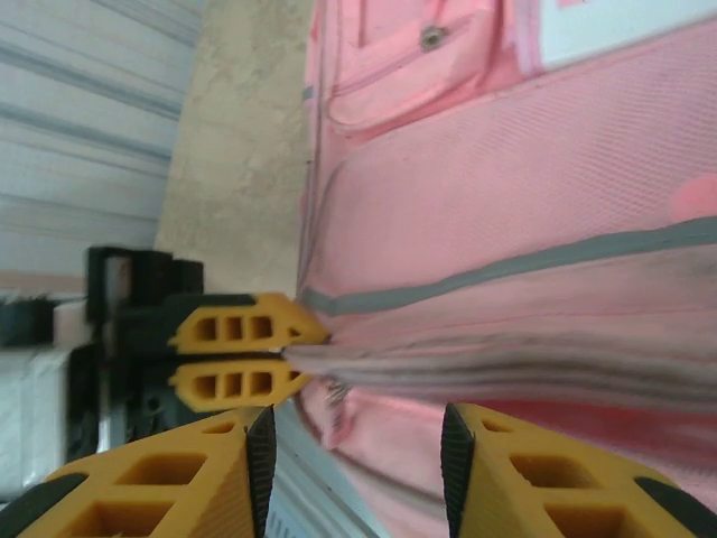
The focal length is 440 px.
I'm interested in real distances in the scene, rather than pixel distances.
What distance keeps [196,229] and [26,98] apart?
0.917 ft

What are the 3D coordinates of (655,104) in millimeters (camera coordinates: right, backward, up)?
(106, -155, 58)

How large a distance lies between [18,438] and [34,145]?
0.626m

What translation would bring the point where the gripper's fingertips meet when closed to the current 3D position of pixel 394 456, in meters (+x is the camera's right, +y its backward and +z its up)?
(0.013, -0.085, -0.042)

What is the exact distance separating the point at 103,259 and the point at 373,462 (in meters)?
0.146

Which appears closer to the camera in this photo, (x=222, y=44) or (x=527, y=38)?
(x=527, y=38)

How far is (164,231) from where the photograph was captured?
2.178 feet

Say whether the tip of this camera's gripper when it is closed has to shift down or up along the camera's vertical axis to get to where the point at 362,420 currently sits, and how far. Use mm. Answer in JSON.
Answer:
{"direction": "down", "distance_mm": 30}

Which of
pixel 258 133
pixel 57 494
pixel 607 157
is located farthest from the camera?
pixel 258 133

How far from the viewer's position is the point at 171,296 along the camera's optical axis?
0.186 metres

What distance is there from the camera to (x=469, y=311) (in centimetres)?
18.7

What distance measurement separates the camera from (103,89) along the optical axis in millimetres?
619

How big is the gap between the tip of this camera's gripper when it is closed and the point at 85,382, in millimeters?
106

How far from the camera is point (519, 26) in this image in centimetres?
19.0

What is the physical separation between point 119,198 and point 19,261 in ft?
0.523

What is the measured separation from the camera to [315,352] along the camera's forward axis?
0.615ft

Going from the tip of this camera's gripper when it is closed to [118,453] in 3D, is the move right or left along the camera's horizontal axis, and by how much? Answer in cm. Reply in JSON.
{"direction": "left", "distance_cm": 4.0}

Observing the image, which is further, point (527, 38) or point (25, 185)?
point (25, 185)

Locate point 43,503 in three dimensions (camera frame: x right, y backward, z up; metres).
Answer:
(-0.042, -0.057, -0.031)

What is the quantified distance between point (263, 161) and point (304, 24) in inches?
5.80

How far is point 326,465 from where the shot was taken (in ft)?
1.204

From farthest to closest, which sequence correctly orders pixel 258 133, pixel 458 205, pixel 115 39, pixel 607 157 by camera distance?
pixel 115 39, pixel 258 133, pixel 458 205, pixel 607 157

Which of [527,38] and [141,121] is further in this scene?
[141,121]

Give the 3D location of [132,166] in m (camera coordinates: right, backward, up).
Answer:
(-0.352, -0.672, 0.157)

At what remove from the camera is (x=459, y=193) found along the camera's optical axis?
0.202 m

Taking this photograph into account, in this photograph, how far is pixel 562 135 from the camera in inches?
6.83

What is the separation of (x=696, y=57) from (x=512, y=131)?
0.212ft
